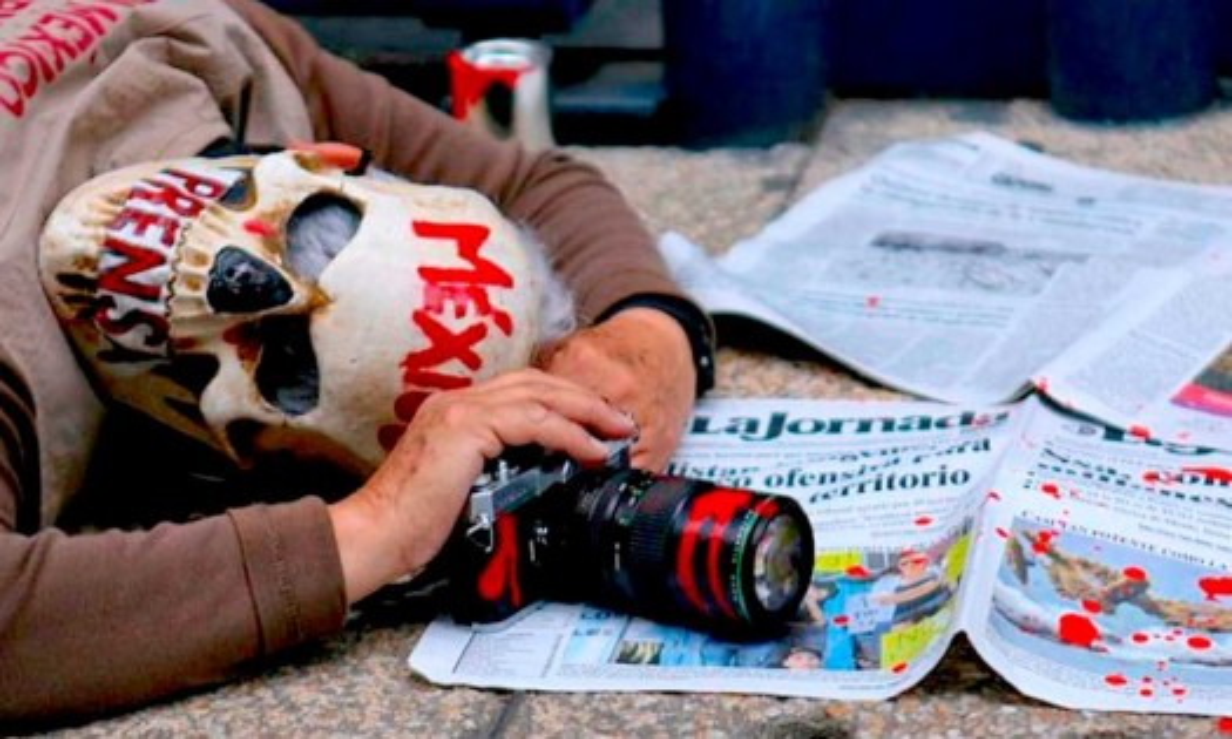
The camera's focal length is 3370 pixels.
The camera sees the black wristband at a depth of 195 centimeters.
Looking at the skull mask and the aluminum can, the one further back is the aluminum can.
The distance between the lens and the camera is 167 centimeters.
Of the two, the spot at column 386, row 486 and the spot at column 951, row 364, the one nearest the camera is the spot at column 386, row 486.
